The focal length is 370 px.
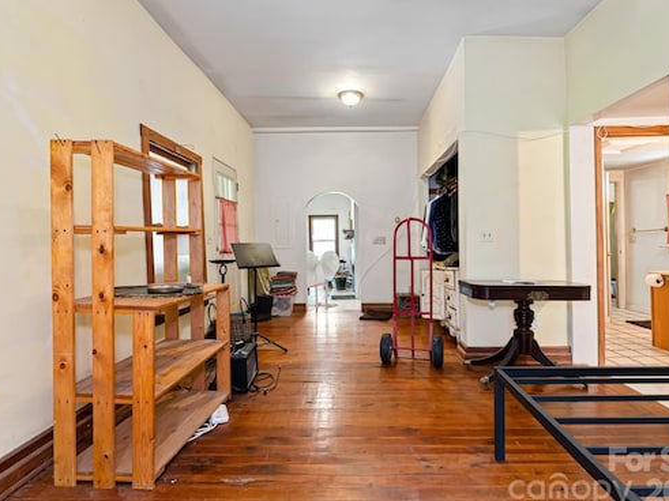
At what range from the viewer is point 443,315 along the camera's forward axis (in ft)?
16.3

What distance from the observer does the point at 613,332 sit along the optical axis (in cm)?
504

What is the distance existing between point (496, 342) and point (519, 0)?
2997 mm

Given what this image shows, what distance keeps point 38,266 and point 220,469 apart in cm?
142

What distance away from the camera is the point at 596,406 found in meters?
2.86

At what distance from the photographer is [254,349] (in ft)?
10.5

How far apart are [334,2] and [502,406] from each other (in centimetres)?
306

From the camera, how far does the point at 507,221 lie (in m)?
3.70

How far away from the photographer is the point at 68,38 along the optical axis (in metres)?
2.03

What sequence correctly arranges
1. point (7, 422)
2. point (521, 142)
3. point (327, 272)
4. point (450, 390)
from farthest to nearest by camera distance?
point (327, 272) → point (521, 142) → point (450, 390) → point (7, 422)

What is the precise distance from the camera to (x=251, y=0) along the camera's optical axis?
9.25 ft

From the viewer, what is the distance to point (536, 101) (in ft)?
12.0

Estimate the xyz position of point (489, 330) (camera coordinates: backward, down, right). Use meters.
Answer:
(-3.78, 0.77, 1.51)

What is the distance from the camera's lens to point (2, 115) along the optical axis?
64.1 inches

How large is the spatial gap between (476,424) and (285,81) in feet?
13.2

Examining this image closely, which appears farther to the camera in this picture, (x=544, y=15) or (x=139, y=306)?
(x=544, y=15)

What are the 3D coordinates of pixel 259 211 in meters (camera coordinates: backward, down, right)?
(-6.59, -0.70, -1.35)

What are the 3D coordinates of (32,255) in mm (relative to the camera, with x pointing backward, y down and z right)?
(-1807, 23, -1531)

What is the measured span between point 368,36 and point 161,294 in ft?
9.73

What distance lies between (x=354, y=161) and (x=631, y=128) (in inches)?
149

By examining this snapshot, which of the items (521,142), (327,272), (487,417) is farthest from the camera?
(327,272)

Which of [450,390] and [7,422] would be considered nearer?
[7,422]

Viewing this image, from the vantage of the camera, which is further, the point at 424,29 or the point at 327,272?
the point at 327,272
